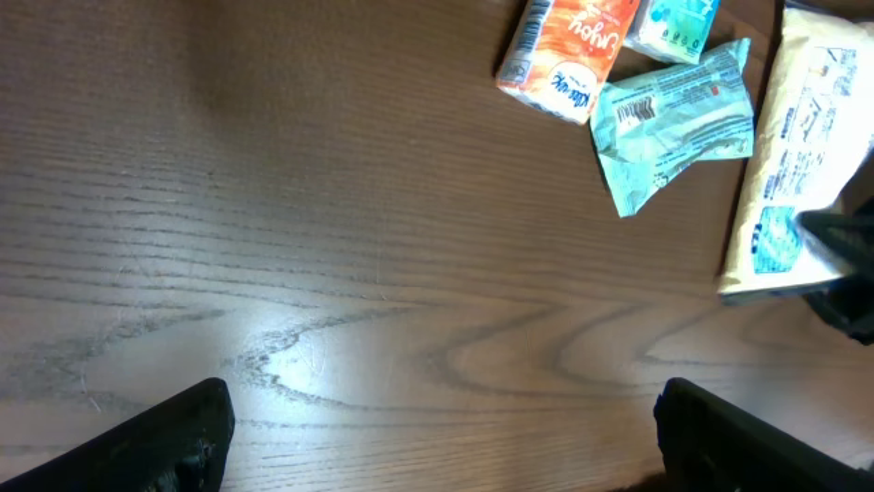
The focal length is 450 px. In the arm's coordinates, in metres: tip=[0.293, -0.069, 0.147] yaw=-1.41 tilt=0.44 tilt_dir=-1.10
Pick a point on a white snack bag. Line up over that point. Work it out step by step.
White snack bag: pixel (814, 129)
Spot straight below the gripper: (315, 222)
Error right in the image: about 0.365 m
Error up in the image: about 0.042 m
Image right, in the arm's axes = (cos(yaw), sin(yaw)) = (cos(-1.41), sin(-1.41)) = (0.160, -0.987)
Image up, in the arm's axes = (-sin(yaw), cos(yaw)) = (0.987, 0.160)
Move = error right * image right + error up * image up = 0.365 * (0.160, -0.987) + 0.042 * (0.987, 0.160) = (0.100, -0.354) m
New position = tip + move = (0.293, -0.069) + (0.100, -0.354) = (0.393, -0.423) m
Length of the move = sqrt(0.100^2 + (-0.354)^2) = 0.368 m
Already lined up (within 0.02 m)? 0.368 >= 0.02, so no
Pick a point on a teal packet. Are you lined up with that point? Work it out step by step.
Teal packet: pixel (672, 118)
Spot straight below the gripper: (315, 222)
Error right in the image: about 0.207 m
Error up in the image: about 0.052 m
Image right, in the arm's axes = (cos(yaw), sin(yaw)) = (cos(-1.41), sin(-1.41)) = (0.160, -0.987)
Image up, in the arm's axes = (-sin(yaw), cos(yaw)) = (0.987, 0.160)
Move = error right * image right + error up * image up = 0.207 * (0.160, -0.987) + 0.052 * (0.987, 0.160) = (0.084, -0.196) m
New position = tip + move = (0.293, -0.069) + (0.084, -0.196) = (0.377, -0.265) m
Length of the move = sqrt(0.084^2 + (-0.196)^2) = 0.213 m
Lined up (within 0.02 m)? 0.213 >= 0.02, so no
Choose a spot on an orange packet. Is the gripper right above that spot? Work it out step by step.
Orange packet: pixel (566, 45)
Spot straight below the gripper: (315, 222)
Error right in the image: about 0.122 m
Error up in the image: about 0.087 m
Image right, in the arm's axes = (cos(yaw), sin(yaw)) = (cos(-1.41), sin(-1.41)) = (0.160, -0.987)
Image up, in the arm's axes = (-sin(yaw), cos(yaw)) = (0.987, 0.160)
Move = error right * image right + error up * image up = 0.122 * (0.160, -0.987) + 0.087 * (0.987, 0.160) = (0.105, -0.106) m
New position = tip + move = (0.293, -0.069) + (0.105, -0.106) = (0.398, -0.175) m
Length of the move = sqrt(0.105^2 + (-0.106)^2) = 0.149 m
Lined up (within 0.02 m)? 0.149 >= 0.02, so no
